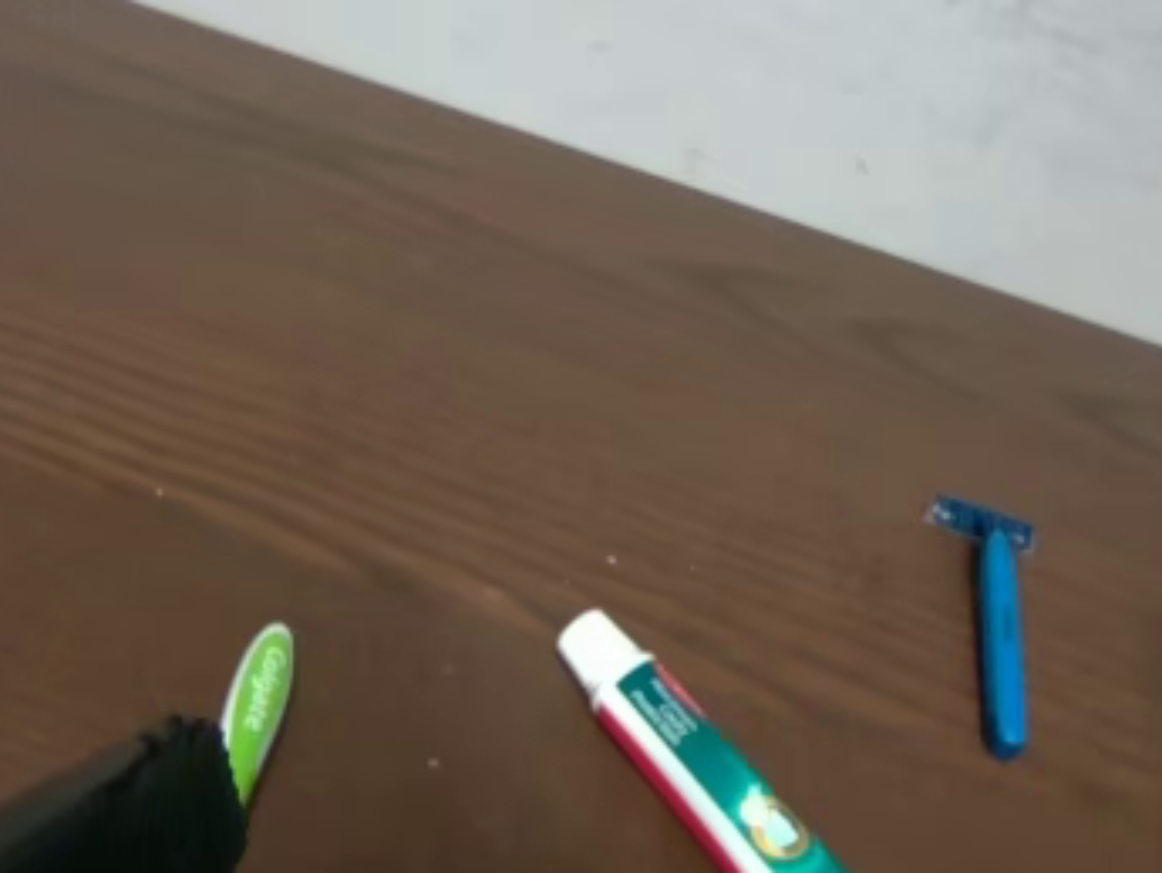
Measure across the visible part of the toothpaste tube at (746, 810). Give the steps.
Physical size ≈ 2.1 cm
Endpoints: (704, 849), (769, 790)
Size in the image = √((769 - 704)² + (849 - 790)²) = 88 px
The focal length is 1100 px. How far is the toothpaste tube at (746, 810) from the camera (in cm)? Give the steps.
Distance = focal length · physical size / size in the image = 1100 · 2.1 / 88 = 26.2 cm
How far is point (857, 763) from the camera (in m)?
0.31
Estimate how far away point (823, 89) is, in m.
0.58
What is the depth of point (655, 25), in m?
0.57
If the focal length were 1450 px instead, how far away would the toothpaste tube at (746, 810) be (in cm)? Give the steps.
Distance = focal length · physical size / size in the image = 1450 · 2.1 / 88 = 34.6 cm
